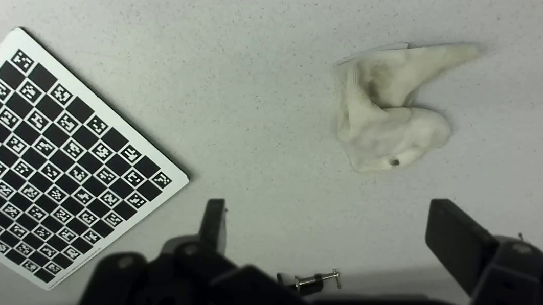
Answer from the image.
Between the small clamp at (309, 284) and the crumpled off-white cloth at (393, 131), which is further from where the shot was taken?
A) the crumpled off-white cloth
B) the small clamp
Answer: B)
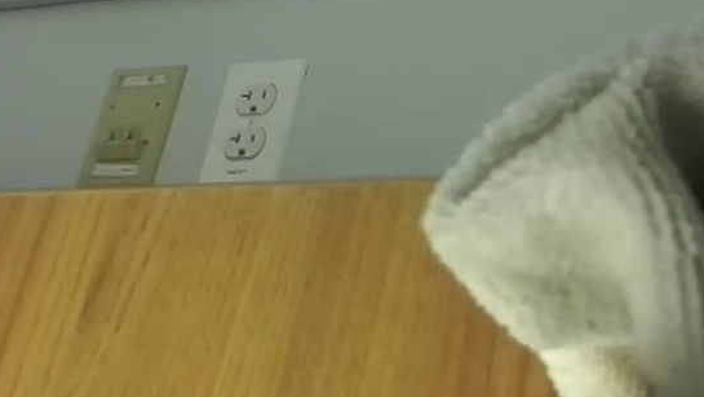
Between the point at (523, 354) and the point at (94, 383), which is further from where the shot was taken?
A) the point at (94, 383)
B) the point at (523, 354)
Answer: A)
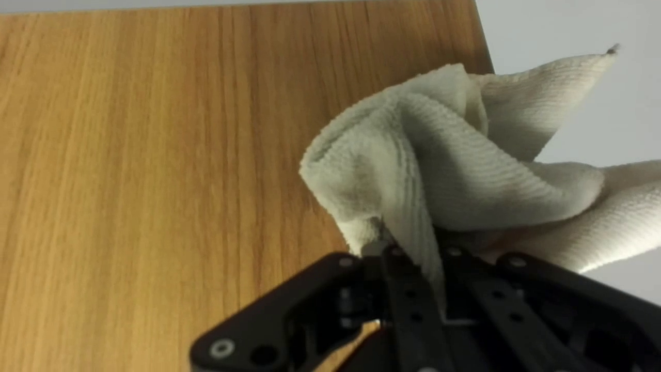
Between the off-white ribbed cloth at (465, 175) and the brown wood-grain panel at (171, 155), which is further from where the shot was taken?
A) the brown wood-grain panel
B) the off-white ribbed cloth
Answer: A)
